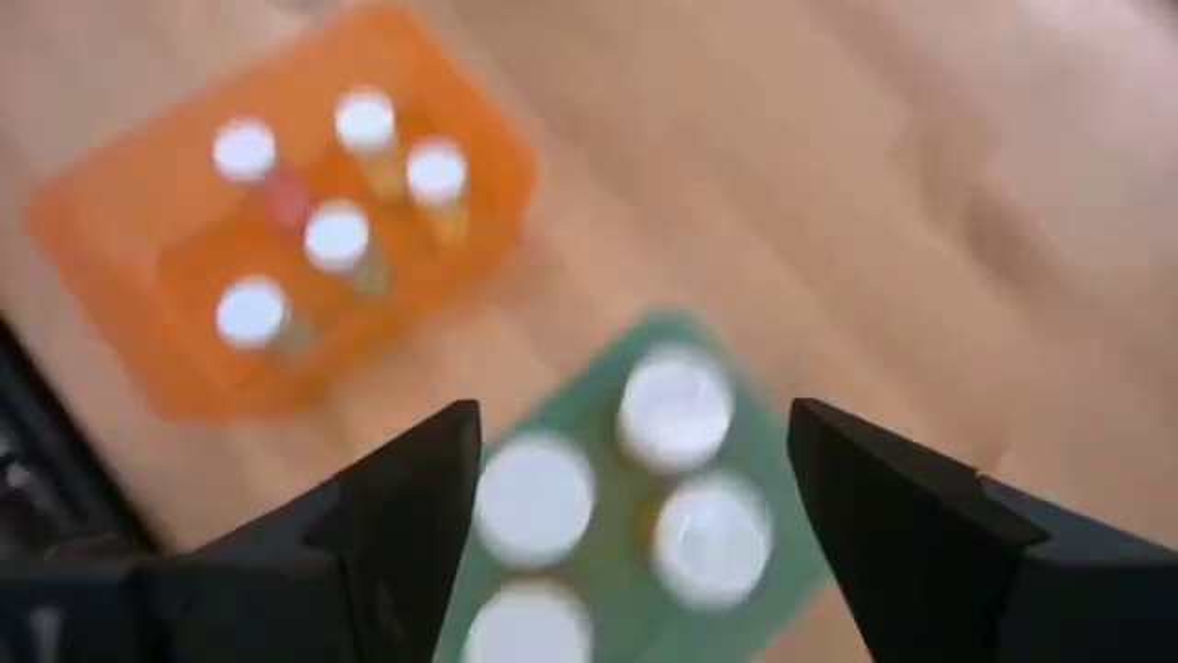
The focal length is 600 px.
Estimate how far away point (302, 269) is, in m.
0.316
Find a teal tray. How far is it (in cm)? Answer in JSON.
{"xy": [648, 632], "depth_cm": 27.9}
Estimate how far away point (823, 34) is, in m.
0.384
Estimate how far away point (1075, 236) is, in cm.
35.6
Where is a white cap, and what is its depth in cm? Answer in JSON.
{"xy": [534, 503], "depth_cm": 22.3}
